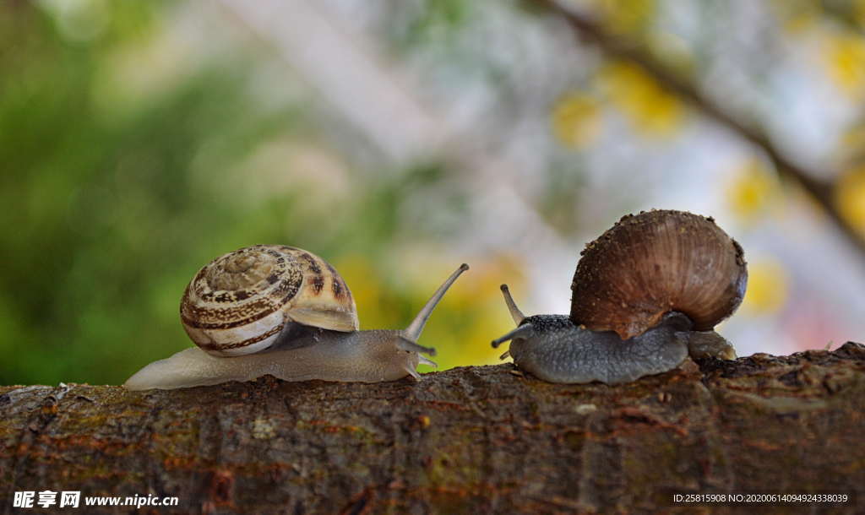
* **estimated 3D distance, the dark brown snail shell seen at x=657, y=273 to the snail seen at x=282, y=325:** 6.0 centimetres
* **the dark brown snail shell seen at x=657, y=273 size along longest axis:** 2.6 centimetres
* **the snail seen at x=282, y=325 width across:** 2.0 centimetres
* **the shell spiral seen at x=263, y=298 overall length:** 2.7 centimetres
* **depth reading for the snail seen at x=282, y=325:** 16.2 centimetres
